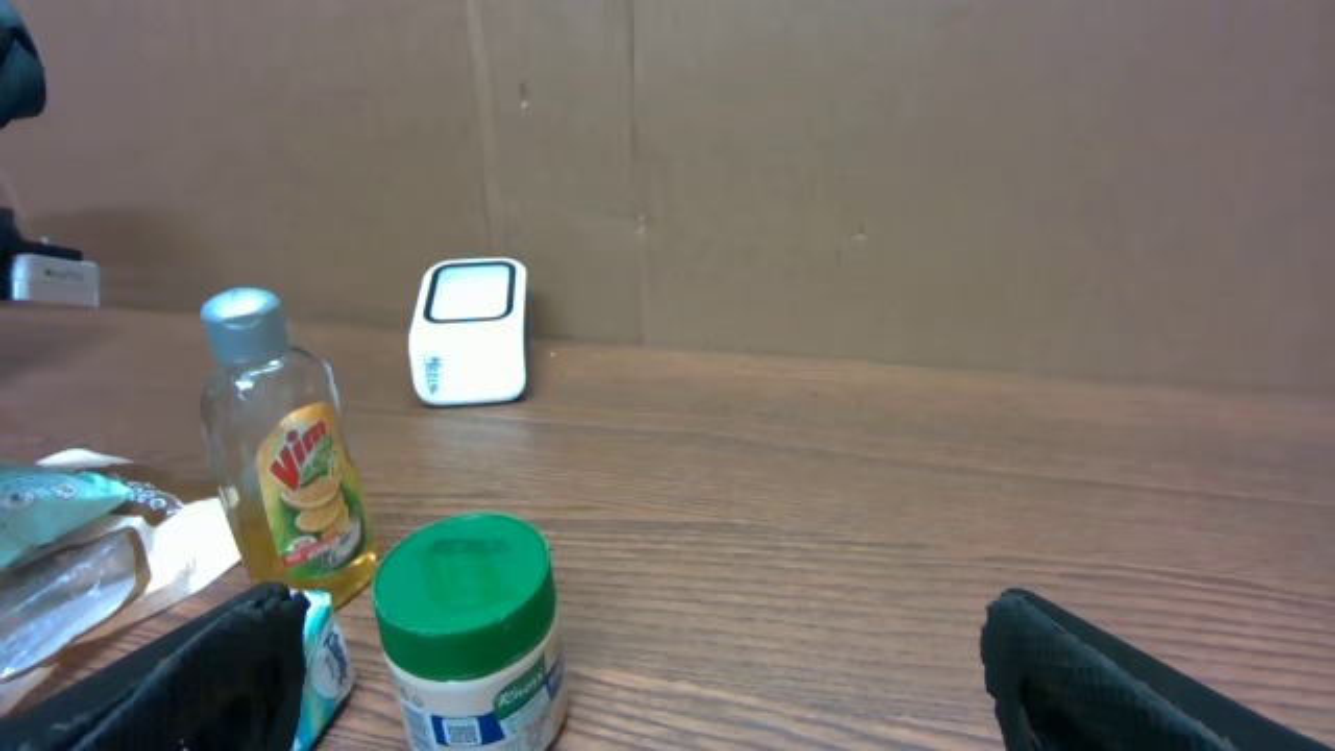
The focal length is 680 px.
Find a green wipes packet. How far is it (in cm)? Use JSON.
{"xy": [53, 499], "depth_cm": 33.0}
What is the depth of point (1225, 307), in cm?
52.4
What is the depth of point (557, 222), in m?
0.63
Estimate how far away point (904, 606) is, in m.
0.34
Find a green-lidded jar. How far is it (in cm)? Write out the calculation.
Pixel: (466, 585)
Endpoints: (382, 643), (555, 627)
Size in the image = √((555 − 382)² + (643 − 627)²) = 174 px
Physical size ≈ 6.0 cm
Distance from the camera = focal length × physical size / size in the image = 680 × 6.0 / 174 = 23.4 cm
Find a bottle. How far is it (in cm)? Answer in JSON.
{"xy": [295, 501], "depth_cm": 31.5}
